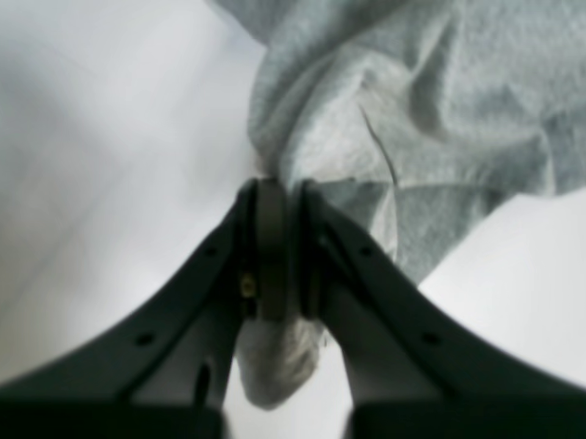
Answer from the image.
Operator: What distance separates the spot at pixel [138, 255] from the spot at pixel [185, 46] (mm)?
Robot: 138 mm
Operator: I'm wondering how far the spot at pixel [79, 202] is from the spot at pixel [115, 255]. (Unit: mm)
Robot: 40 mm
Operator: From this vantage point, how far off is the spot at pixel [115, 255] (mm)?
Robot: 216 mm
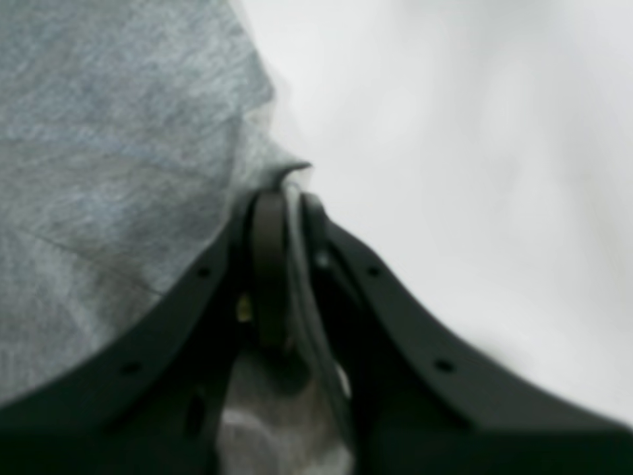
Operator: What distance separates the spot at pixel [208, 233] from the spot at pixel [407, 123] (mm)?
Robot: 75 mm
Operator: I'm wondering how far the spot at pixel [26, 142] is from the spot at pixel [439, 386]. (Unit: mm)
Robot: 159 mm
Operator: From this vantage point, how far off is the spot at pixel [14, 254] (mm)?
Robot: 124 mm
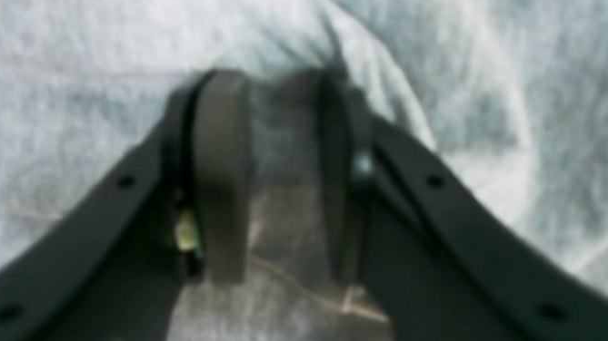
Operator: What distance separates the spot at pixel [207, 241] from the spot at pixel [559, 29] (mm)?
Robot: 82 mm
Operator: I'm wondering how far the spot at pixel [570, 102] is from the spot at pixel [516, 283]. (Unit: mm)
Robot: 58 mm
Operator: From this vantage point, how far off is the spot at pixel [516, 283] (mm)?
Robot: 63 mm
